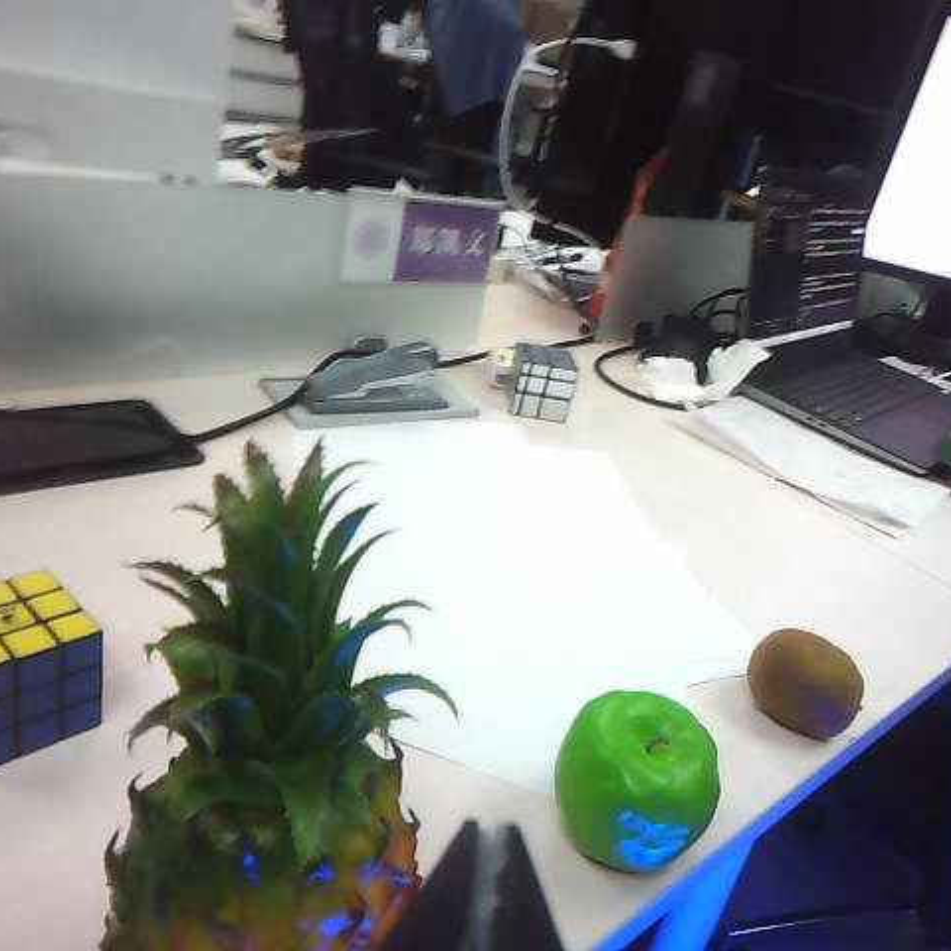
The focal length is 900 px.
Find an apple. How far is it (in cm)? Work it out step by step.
Pixel: (636, 761)
Endpoints: (555, 781), (718, 781)
Span in pixels = 718 - 555 = 163 px
Physical span ≈ 7.8 cm
Distance from the camera = focal length · physical span / span in pixels = 900 · 7.8 / 163 = 43.1 cm
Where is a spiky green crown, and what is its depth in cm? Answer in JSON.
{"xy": [272, 714], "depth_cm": 26.1}
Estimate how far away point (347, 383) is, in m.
0.79
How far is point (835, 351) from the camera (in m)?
1.31
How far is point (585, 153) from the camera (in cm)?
125.3
